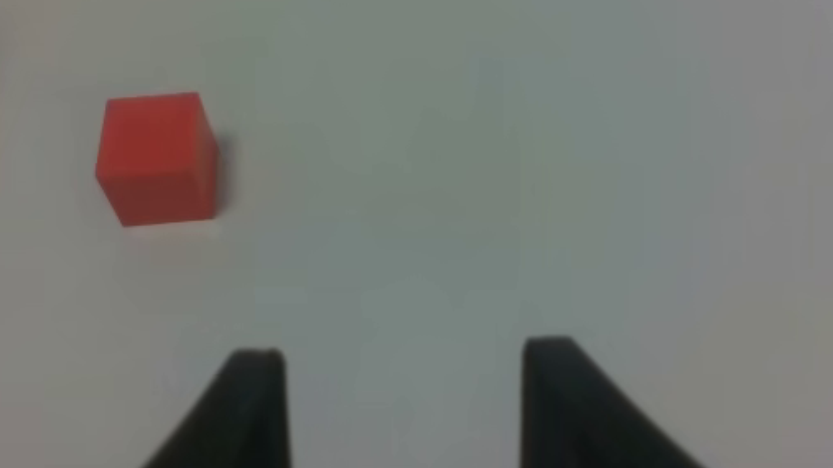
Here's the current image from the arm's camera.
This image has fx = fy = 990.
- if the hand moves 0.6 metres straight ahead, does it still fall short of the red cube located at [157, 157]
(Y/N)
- N
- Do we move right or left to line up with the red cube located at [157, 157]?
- left
